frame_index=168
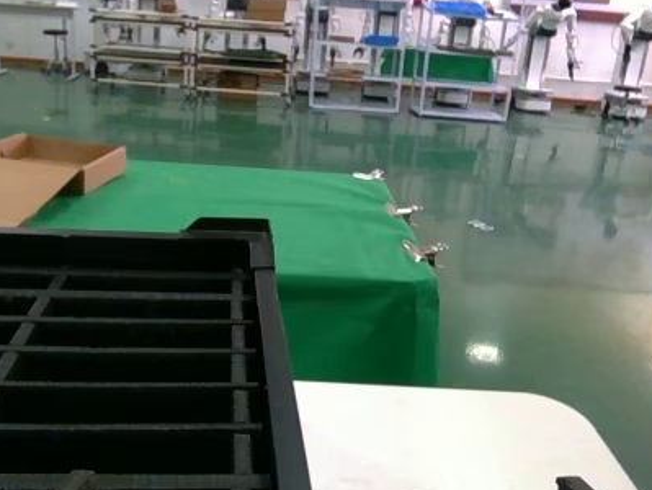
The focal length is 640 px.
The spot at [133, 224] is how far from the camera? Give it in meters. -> Around 1.048 m.
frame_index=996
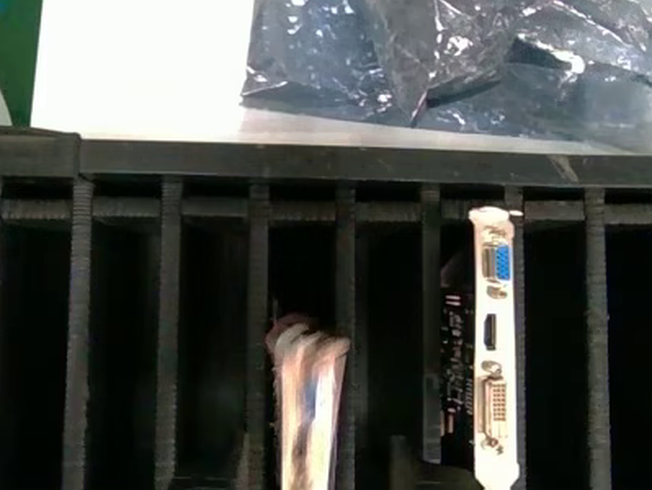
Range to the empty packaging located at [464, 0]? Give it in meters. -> I'd say 0.328 m.
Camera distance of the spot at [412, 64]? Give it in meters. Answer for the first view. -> It's about 6.855 m away.
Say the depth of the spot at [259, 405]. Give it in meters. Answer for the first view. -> It's about 0.362 m away.
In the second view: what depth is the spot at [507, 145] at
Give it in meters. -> Maybe 0.442 m.
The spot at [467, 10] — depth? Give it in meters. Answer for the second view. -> I'd estimate 0.327 m.
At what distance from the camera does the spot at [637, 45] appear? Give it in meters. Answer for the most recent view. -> It's 0.346 m away.
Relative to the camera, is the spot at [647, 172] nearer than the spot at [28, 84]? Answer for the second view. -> yes
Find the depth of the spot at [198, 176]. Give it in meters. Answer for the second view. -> Looks like 0.267 m.
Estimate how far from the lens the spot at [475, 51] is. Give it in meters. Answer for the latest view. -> Somewhere near 0.325 m.
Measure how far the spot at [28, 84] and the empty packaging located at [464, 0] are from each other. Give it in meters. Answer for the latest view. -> Approximately 0.937 m.
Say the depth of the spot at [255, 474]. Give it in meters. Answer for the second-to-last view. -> Maybe 0.304 m.
